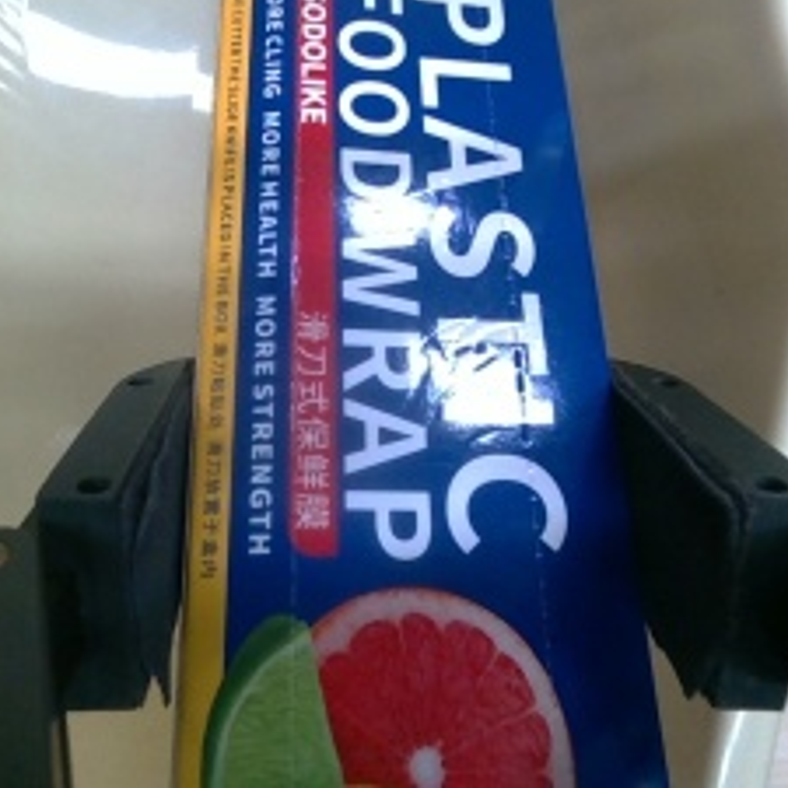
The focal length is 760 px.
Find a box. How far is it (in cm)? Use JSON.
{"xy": [418, 649], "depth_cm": 7.9}
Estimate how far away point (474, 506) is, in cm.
8.5
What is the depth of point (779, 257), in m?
0.10
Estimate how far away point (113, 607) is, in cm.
7.1
